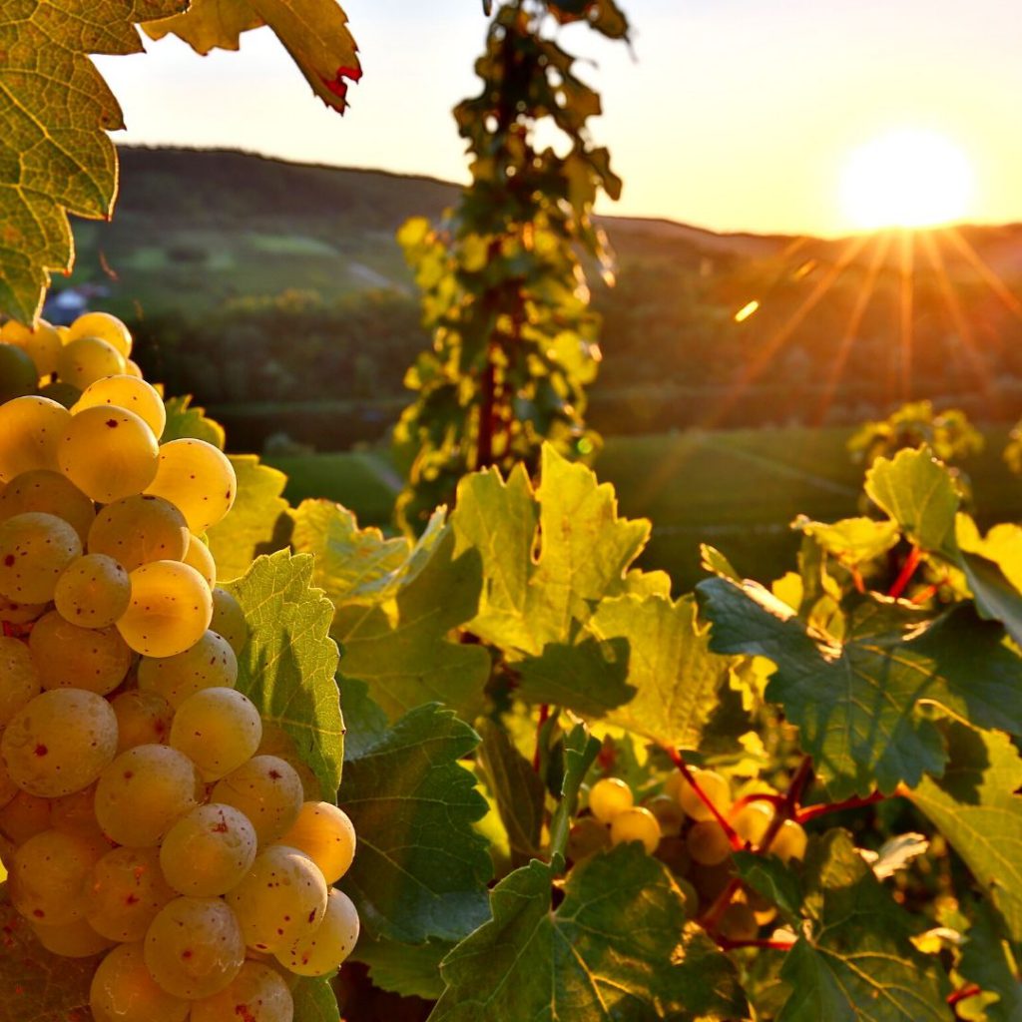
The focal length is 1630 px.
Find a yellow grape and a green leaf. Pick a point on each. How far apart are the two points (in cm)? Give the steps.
Yellow grape: pixel (146, 794), depth ≈ 23.8 cm
Green leaf: pixel (293, 659), depth ≈ 26.4 cm
Offset across the image ≈ 2.5 cm
Depth offset = 26.4 − 23.8 = 2.6 cm
Total distance = √(offset across the image² + depth offset²) = √(2.5² + 2.6²) = 3.6 cm
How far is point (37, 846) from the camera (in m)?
0.24
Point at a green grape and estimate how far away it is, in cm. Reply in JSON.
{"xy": [278, 898], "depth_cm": 24.2}
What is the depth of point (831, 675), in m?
0.36
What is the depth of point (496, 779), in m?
0.34
